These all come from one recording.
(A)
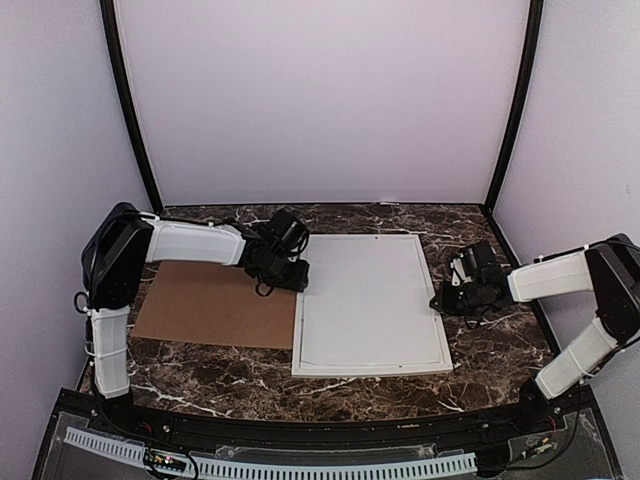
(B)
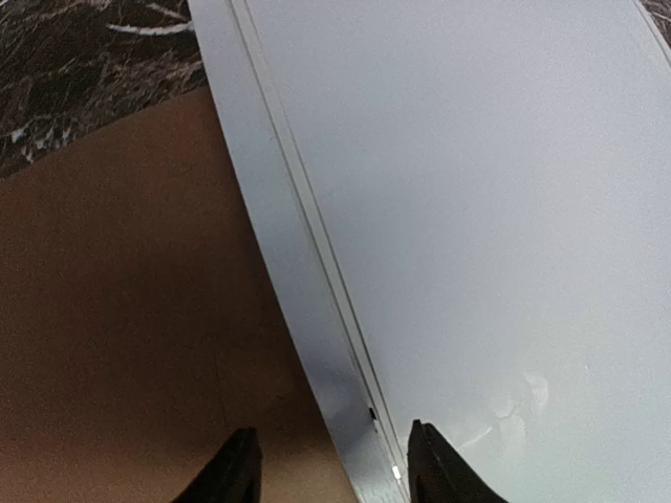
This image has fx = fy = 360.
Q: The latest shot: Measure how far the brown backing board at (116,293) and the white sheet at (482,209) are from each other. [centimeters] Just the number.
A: 14.2
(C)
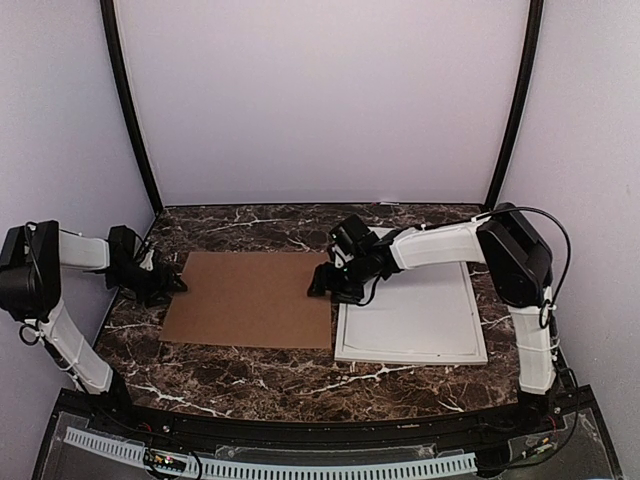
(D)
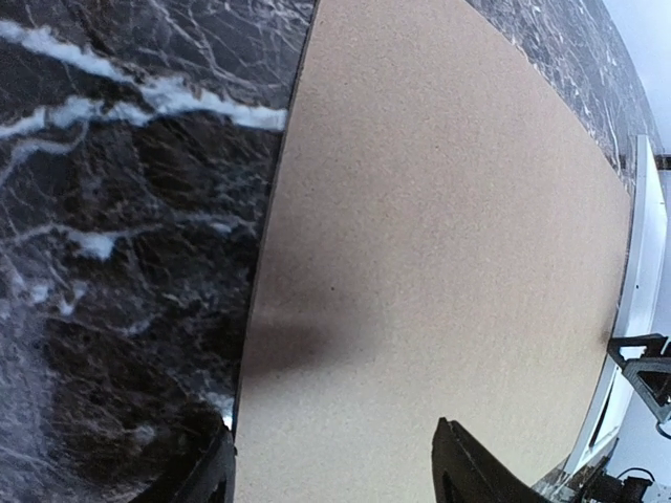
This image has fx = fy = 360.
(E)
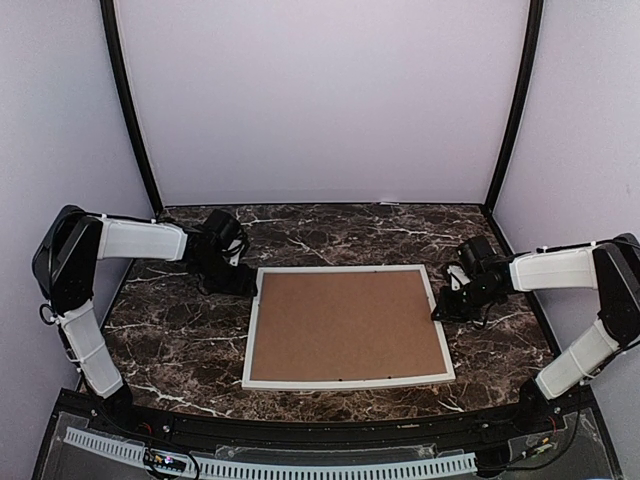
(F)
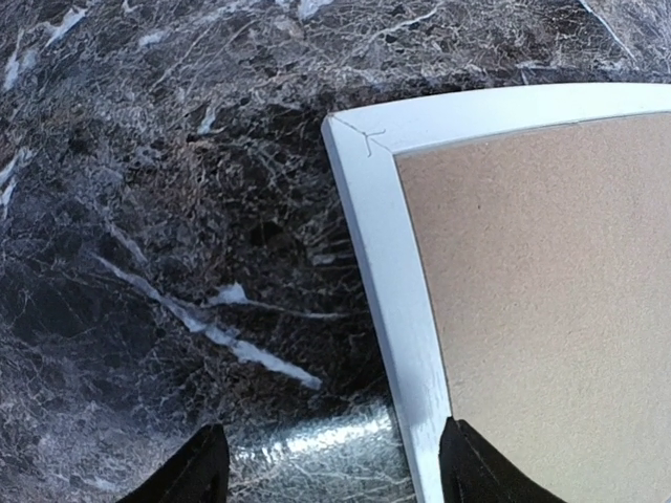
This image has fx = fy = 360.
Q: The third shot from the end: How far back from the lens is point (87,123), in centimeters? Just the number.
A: 6.8
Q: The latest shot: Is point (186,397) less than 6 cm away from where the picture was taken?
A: No.
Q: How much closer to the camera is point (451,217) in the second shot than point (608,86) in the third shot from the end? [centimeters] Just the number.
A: 12.2
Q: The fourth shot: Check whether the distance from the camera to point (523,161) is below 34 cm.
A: Yes.
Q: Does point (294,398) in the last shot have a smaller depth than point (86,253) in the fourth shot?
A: No.
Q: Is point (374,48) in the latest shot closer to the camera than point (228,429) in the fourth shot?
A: No.
